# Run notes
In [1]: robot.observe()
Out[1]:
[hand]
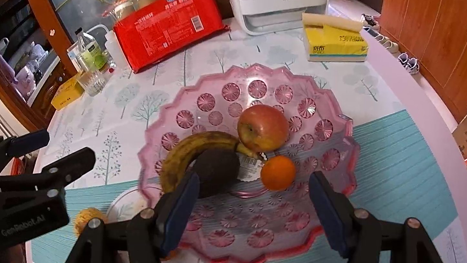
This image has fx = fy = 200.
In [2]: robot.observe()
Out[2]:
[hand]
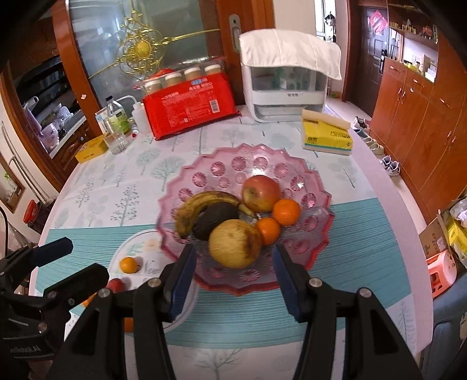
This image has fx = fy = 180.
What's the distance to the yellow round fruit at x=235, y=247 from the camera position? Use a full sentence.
The distance from the camera to the yellow round fruit at x=235, y=247 is 0.210 meters.
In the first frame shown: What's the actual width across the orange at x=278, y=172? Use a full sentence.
The real width of the orange at x=278, y=172 is roughly 0.043 meters.
